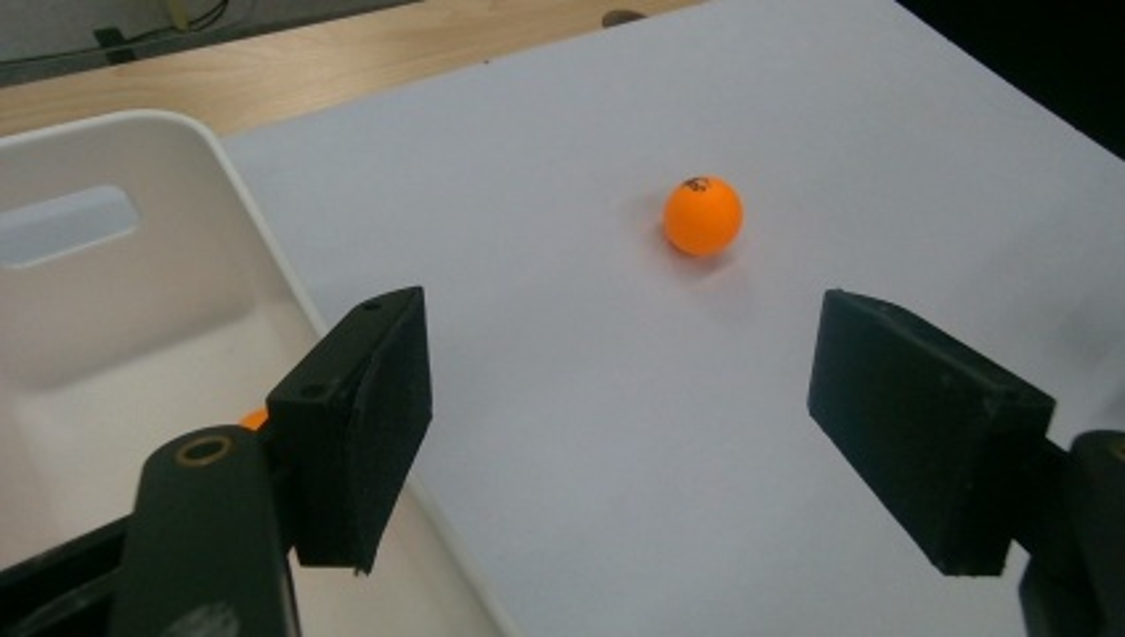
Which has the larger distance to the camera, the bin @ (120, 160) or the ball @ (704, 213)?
the ball
